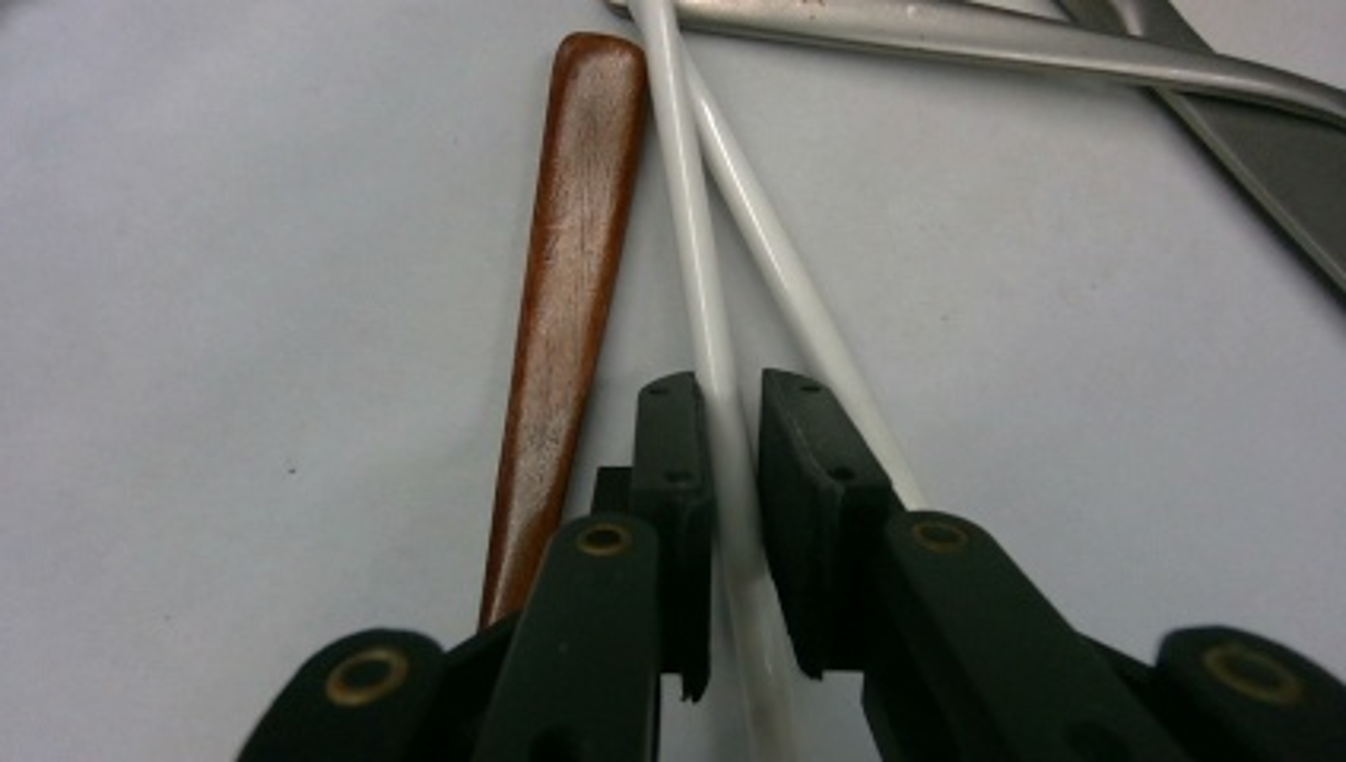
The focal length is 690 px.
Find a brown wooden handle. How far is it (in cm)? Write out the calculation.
Position in the image: (595, 106)
Edge pixels: (517, 327), (602, 339)
Apparent span = √((602 - 517)² + (339 - 327)²) = 86 px
Physical span ≈ 1.4 cm
Depth = focal length · physical span / apparent span = 690 · 1.4 / 86 = 11.2 cm
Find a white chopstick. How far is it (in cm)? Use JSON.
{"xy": [750, 592], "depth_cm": 9.4}
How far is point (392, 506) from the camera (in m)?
0.110
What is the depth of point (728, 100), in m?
0.118
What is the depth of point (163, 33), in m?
0.117
